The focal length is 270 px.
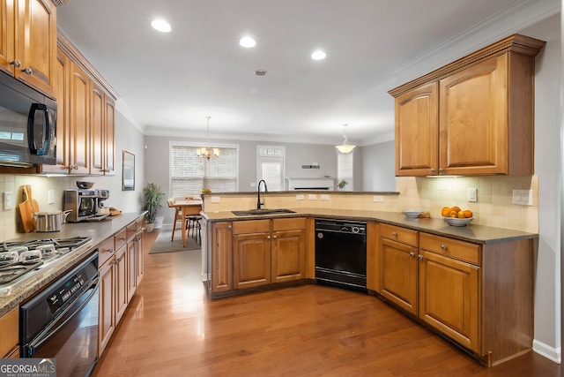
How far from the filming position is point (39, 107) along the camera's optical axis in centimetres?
150

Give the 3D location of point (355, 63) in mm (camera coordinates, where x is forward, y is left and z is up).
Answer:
(3150, -868, 1475)

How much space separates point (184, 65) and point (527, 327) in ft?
13.5

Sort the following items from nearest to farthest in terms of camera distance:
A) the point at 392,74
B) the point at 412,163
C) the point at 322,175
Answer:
1. the point at 412,163
2. the point at 392,74
3. the point at 322,175

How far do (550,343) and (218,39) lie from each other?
3.70 metres

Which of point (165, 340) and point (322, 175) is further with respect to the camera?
point (322, 175)

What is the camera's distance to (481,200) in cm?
242

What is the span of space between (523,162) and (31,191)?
3.83 meters

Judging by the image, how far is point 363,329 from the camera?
91.0 inches

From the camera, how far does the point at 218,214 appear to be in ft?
10.6

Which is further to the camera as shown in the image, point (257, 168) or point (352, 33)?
point (257, 168)

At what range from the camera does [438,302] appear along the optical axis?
215cm

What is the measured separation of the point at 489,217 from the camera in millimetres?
2350

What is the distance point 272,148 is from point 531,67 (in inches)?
260

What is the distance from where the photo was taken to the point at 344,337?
2193 millimetres

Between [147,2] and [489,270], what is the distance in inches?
125

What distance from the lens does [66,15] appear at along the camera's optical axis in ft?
7.34

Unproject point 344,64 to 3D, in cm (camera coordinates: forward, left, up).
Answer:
(318, -74, 148)

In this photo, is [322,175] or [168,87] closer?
[168,87]

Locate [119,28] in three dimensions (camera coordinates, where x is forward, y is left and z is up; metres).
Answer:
(2.42, 1.47, 1.45)

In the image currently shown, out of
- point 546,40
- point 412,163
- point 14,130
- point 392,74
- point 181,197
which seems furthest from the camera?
point 181,197

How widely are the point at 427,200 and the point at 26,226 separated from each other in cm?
366

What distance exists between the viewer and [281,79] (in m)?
3.66
